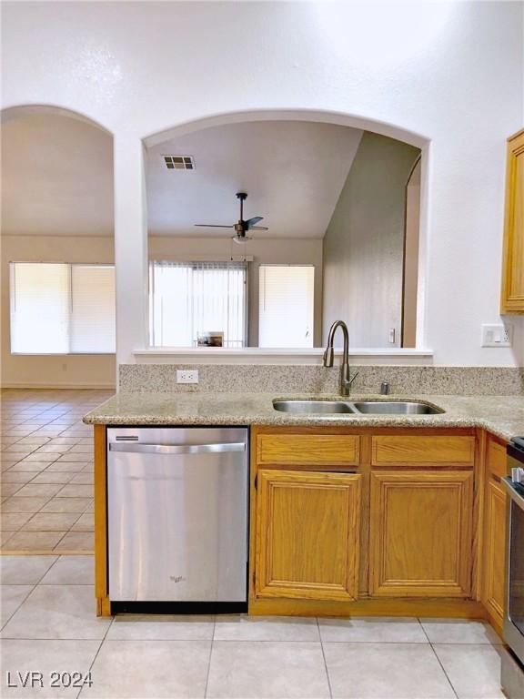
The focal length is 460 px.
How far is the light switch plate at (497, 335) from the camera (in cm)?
244.3
